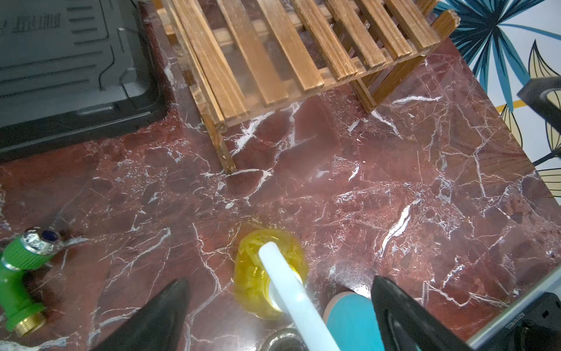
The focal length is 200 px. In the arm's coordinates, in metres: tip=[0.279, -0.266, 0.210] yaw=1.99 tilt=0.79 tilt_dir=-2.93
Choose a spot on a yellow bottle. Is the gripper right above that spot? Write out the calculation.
Yellow bottle: pixel (252, 280)
Going straight down, the gripper lands at: (270, 274)
Error right in the image: about -0.007 m
Error up in the image: about -0.013 m
Image right, in the arm's axes = (cos(yaw), sin(yaw)) = (cos(1.99), sin(1.99)) = (-0.407, 0.913)
Image up, in the arm's axes = (-sin(yaw), cos(yaw)) = (-0.913, -0.407)
Move = error right * image right + error up * image up = -0.007 * (-0.407, 0.913) + (-0.013) * (-0.913, -0.407) = (0.015, -0.001) m
Target = tip + move = (0.279, -0.266) + (0.015, -0.001) = (0.294, -0.267) m
Length of the move = sqrt(0.015^2 + (-0.001)^2) = 0.015 m
Lined up (within 0.02 m)? 0.015 < 0.02, so yes
